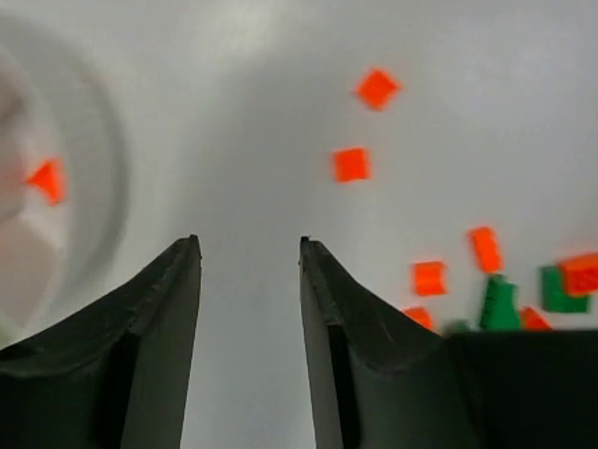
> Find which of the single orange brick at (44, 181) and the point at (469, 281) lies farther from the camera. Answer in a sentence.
The point at (469, 281) lies farther out.
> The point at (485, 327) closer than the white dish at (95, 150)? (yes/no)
no
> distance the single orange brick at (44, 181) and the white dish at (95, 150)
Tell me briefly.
About 38 mm.
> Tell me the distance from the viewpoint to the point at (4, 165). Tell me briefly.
221 mm, roughly.
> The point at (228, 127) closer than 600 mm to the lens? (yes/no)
yes
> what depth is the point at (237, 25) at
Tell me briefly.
Maybe 254 mm.
